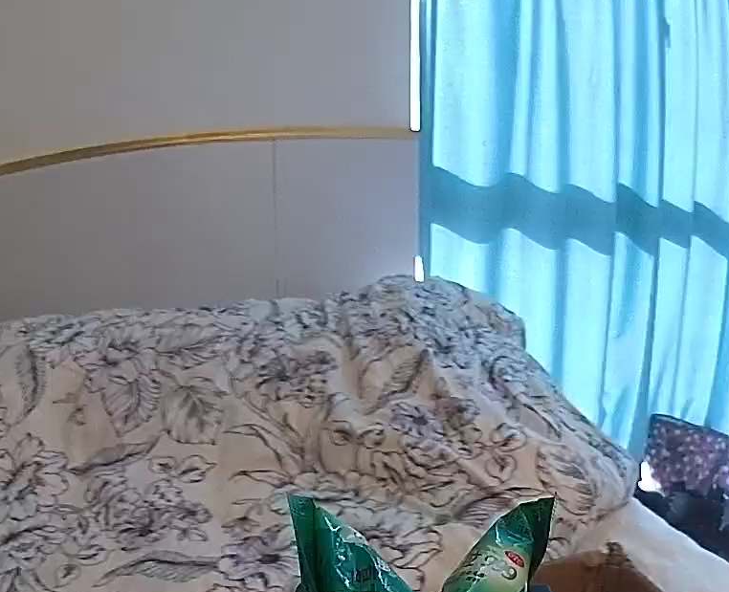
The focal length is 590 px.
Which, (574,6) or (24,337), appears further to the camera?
(574,6)

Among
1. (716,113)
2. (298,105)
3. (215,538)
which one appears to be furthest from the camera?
(716,113)

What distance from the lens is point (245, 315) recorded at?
89.8 cm

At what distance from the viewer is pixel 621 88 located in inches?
62.15

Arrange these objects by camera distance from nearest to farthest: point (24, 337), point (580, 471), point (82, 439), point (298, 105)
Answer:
point (580, 471), point (82, 439), point (24, 337), point (298, 105)

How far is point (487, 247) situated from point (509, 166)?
23.0 cm

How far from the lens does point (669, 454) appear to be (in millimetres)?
1815

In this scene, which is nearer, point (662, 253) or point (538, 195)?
point (538, 195)

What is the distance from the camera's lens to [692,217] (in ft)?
5.76

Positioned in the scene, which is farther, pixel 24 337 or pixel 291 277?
pixel 291 277

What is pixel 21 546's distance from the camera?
577 millimetres

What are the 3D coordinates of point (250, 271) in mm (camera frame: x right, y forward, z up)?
(-250, 1288, 61)

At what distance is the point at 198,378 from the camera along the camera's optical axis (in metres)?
0.78

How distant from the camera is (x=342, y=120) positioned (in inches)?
51.45

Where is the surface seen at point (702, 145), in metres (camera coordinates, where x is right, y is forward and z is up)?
(1.083, 1.704, 0.568)

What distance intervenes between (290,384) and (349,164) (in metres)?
0.69

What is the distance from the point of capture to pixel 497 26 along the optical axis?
1439 millimetres

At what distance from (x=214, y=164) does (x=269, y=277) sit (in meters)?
0.28

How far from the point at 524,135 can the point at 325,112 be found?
56.3cm

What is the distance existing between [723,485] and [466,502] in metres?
1.64

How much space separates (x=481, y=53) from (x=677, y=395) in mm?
1394

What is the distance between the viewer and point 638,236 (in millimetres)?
1675

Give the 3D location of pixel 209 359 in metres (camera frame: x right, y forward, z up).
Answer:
(-0.215, 0.802, -0.081)
